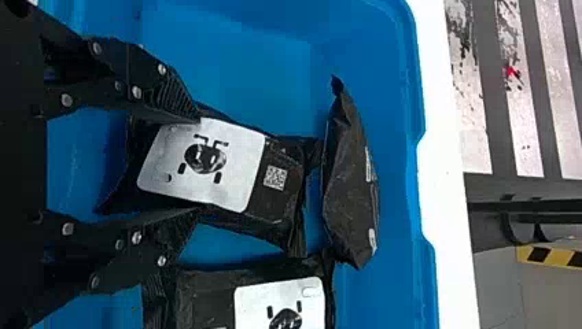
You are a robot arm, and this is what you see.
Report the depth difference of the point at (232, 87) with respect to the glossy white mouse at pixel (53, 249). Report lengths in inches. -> I don't see any glossy white mouse in this image.
Point to a black packet, then give the depth in inches. -> (206, 161), 6.9 inches
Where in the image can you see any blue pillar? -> I can't find the blue pillar in this picture.
